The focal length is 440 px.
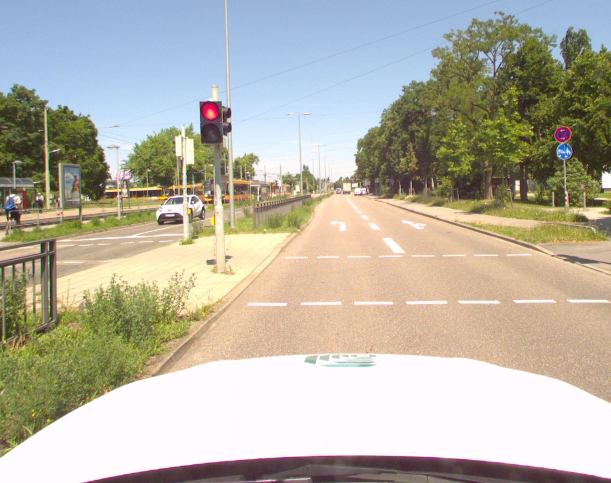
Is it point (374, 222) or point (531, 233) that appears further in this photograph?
point (374, 222)

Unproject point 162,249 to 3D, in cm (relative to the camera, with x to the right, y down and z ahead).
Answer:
(-380, 15, 1230)

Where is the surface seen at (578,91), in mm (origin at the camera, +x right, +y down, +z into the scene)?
(17927, -9610, 26843)

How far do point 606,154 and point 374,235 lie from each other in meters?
21.3

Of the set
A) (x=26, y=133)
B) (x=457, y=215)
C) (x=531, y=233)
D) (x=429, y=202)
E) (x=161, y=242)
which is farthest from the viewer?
(x=26, y=133)

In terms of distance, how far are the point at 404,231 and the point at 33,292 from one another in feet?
40.4

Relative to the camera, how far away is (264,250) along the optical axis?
10.7 metres

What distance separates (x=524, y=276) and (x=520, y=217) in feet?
38.6

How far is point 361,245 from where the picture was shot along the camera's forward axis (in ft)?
38.3

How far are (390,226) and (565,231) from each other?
7.20 meters

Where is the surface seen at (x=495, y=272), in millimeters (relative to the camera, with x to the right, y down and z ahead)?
(3376, 527, 7716)

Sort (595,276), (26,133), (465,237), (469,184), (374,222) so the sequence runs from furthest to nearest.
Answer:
(26,133) → (469,184) → (374,222) → (465,237) → (595,276)

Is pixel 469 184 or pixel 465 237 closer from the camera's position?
pixel 465 237

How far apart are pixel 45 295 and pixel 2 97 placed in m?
67.0

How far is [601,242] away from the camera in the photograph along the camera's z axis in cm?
1018

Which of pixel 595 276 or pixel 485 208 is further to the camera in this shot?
pixel 485 208

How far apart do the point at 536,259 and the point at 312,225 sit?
36.6 ft

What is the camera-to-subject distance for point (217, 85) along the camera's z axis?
781 cm

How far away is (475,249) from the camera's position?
34.3 ft

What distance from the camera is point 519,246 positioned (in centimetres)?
1088

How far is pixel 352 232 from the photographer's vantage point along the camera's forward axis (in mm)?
15385

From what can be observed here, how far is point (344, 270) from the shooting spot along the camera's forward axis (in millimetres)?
8323

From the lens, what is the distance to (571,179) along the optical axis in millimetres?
24771
